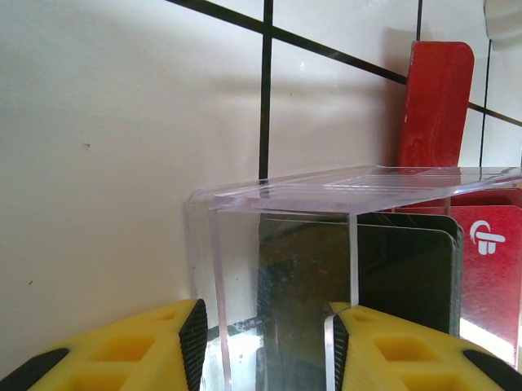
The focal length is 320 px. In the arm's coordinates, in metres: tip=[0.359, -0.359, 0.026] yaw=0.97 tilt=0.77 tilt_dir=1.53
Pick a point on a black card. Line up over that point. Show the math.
Black card: at (408, 277)
Where the gripper would land: (232, 297)
Gap right in the picture ≈ 0.021 m
Gap up in the picture ≈ 0.015 m
Picture right, in the arm's axes = (cos(yaw), sin(yaw)) = (cos(0.97), sin(0.97)) = (0.565, 0.825)
Picture up, in the arm's axes = (-sin(yaw), cos(yaw)) = (-0.825, 0.565)
Move = gap right · picture right + gap up · picture up = 0.021 · (0.565, 0.825) + 0.015 · (-0.825, 0.565) = (-0.001, 0.026) m
Goal = tip + move = (0.359, -0.359) + (-0.001, 0.026) = (0.358, -0.333) m
Distance to move = √((-0.001)² + 0.026²) = 0.026 m
Already lined up (within 0.02 m)? 0.026 ≥ 0.02, so no
